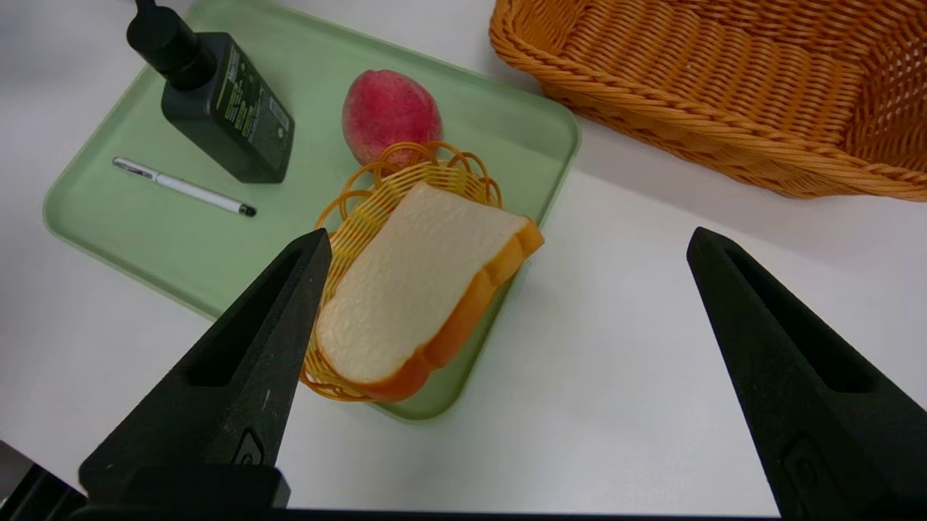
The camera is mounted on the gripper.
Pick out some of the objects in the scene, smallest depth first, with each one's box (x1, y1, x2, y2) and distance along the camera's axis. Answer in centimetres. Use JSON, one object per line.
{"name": "white bread slice", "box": [315, 182, 543, 402], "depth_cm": 26.8}
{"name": "dark green bottle", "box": [127, 0, 294, 183], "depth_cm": 29.0}
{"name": "red peach", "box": [343, 70, 442, 168], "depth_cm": 31.3}
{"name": "small yellow wicker basket", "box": [301, 142, 503, 402], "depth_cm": 32.4}
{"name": "brown wicker basket", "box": [490, 0, 927, 201], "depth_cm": 35.9}
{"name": "green tray", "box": [44, 0, 580, 419], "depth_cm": 36.8}
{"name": "white pen", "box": [112, 157, 256, 217], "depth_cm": 37.9}

